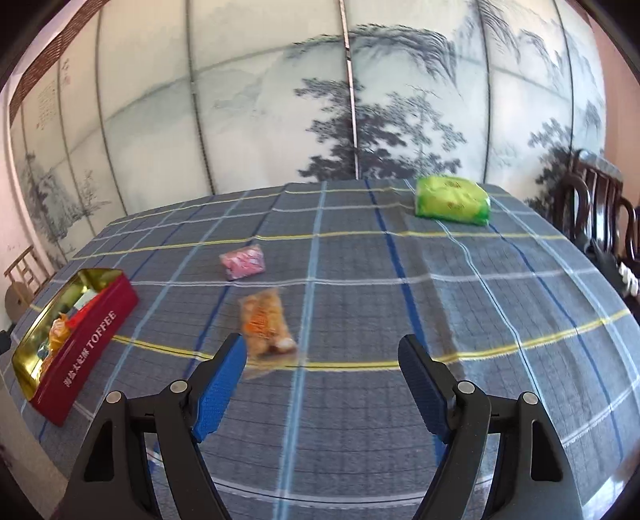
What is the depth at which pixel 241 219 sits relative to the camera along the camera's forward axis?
45.8cm

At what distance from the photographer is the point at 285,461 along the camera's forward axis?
0.129 meters

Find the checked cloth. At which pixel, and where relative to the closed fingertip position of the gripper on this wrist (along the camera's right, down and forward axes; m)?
(360, 400), offset (0.028, 0.059, 0.035)

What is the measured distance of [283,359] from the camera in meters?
0.199

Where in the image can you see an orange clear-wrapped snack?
(265, 322)

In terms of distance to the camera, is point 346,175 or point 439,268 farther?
point 346,175

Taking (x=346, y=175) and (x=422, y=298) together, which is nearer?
(x=422, y=298)

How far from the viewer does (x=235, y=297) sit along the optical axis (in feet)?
0.888

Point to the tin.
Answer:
(86,343)

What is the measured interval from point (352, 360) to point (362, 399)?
0.122 ft

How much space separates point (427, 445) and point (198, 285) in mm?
306

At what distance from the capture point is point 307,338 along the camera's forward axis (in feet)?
0.714

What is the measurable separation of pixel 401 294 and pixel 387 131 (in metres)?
0.600

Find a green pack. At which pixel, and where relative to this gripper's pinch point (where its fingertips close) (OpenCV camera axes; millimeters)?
[452,200], offset (217, -154, 227)

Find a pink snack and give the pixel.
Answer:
(242, 262)

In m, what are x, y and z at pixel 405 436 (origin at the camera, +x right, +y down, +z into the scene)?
(0.059, 0.114, 0.135)

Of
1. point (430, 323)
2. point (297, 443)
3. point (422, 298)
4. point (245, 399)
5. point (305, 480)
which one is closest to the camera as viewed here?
point (305, 480)

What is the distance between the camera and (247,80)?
1.798ft

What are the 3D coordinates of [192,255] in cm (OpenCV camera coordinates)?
(-21.1, -2.7, 36.6)

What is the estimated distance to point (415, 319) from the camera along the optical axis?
0.726ft

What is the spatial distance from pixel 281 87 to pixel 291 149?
20.5cm

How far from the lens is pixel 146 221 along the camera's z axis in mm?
563
